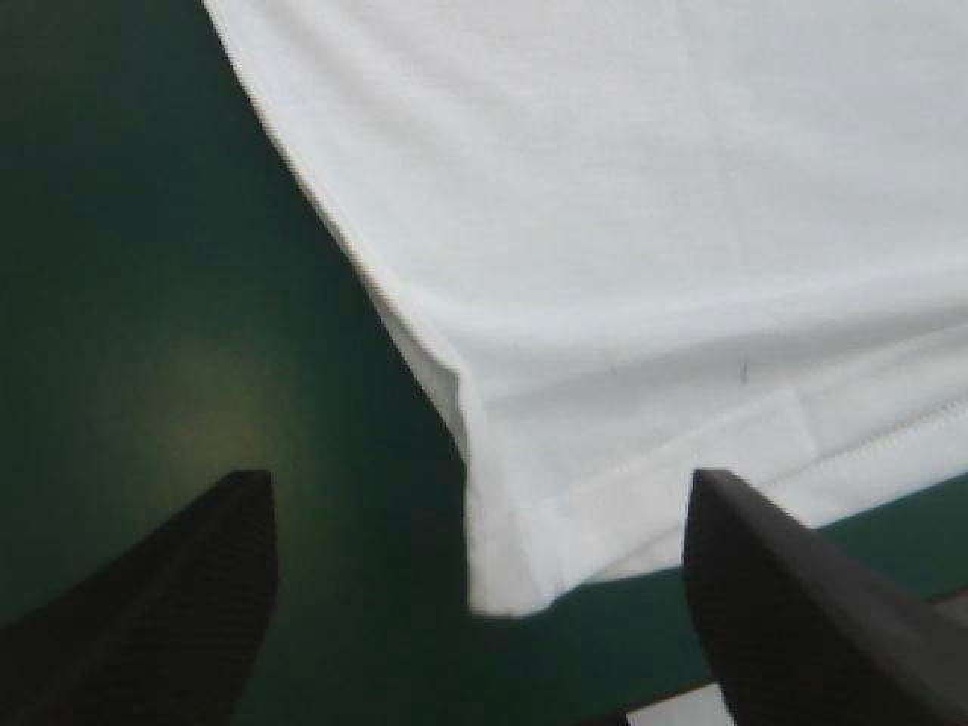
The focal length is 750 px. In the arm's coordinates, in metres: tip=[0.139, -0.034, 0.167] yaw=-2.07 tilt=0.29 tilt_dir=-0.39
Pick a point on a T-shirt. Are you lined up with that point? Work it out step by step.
T-shirt: at (654, 241)
Going straight down, the gripper lands at: (493, 418)
Offset right in the picture ≈ 0.047 m
Offset up in the picture ≈ 0.047 m
Picture right, in the arm's axes = (cos(yaw), sin(yaw)) = (cos(-2.07), sin(-2.07)) = (-0.479, -0.878)
Picture up, in the arm's axes = (-sin(yaw), cos(yaw)) = (0.878, -0.479)
Move = offset right × picture right + offset up × picture up = 0.047 × (-0.479, -0.878) + 0.047 × (0.878, -0.479) = (0.019, -0.064) m
Target = tip + move = (0.139, -0.034) + (0.019, -0.064) = (0.158, -0.098) m
Distance to move = √(0.019² + (-0.064)²) = 0.067 m
Lined up (within 0.02 m)? 0.067 ≥ 0.02, so no
